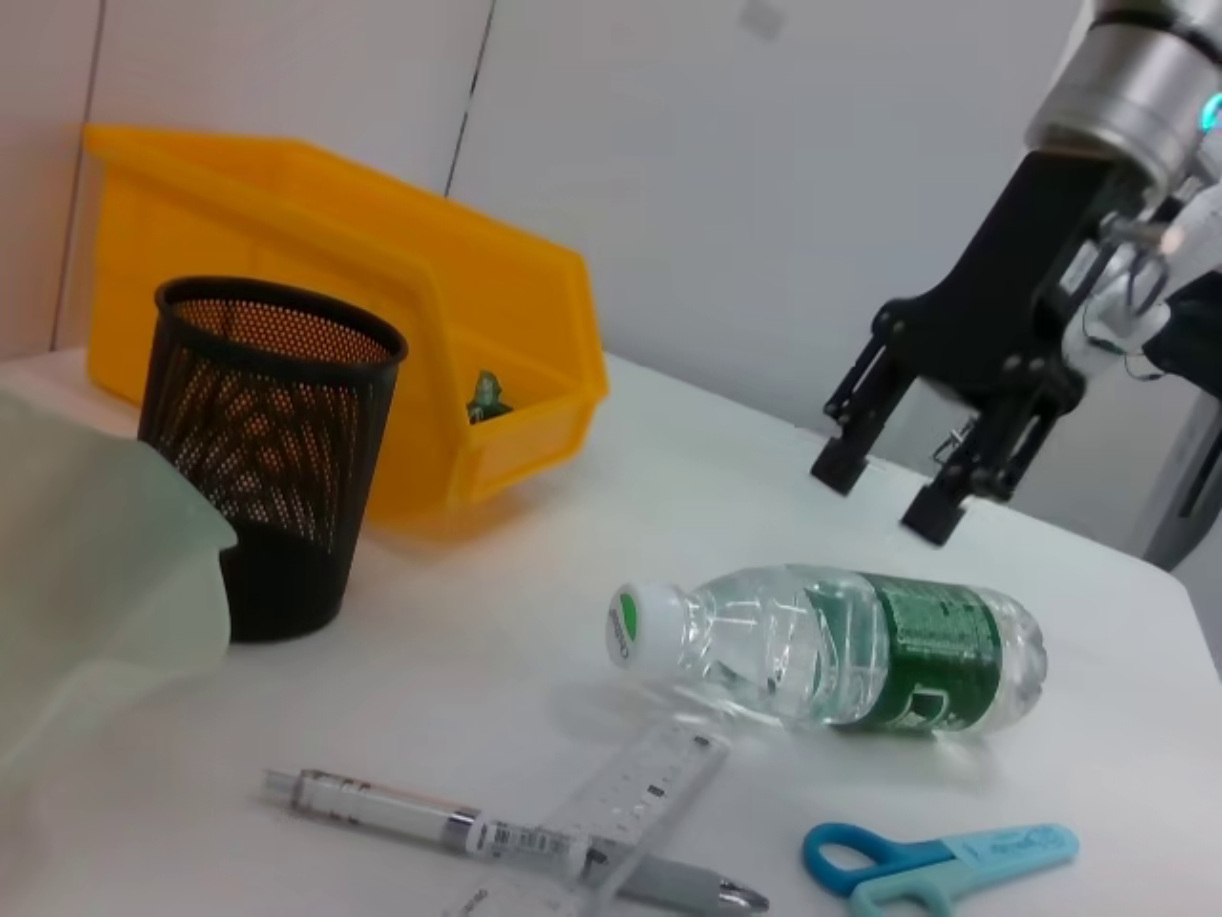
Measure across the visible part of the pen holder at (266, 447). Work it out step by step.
Actual span ≈ 7.7 cm
Edges: (138, 431), (369, 491)
Span in the image = √((369 - 138)² + (491 - 431)²) = 239 px
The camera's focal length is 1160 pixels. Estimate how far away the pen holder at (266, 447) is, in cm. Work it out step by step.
Distance from the camera = focal length · actual span / span in the image = 1160 · 7.7 / 239 = 37.4 cm
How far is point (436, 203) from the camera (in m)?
0.601
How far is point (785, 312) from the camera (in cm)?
89.9
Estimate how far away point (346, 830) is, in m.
0.329
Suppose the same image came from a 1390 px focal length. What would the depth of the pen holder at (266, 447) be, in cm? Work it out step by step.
Distance from the camera = focal length · actual span / span in the image = 1390 · 7.7 / 239 = 44.8 cm
